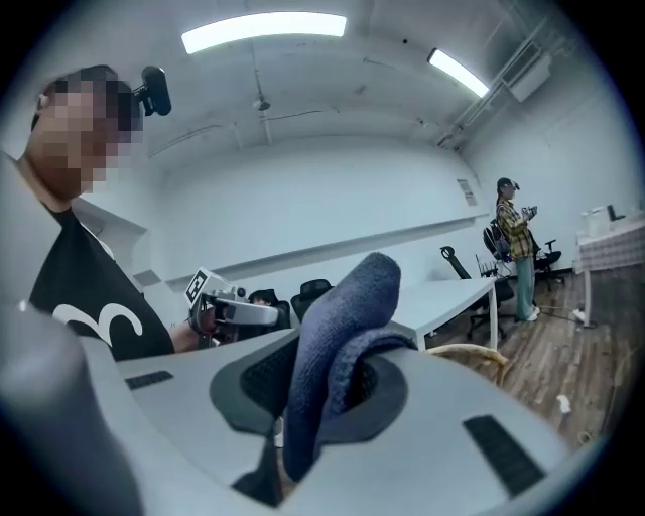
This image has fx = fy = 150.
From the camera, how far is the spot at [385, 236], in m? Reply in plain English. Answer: Maybe 1.80 m.
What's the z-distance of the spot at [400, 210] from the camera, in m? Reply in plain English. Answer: 1.78 m or so.
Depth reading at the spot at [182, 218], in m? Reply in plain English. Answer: Its depth is about 1.51 m.
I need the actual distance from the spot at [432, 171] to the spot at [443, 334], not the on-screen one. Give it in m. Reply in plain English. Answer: ~2.52 m
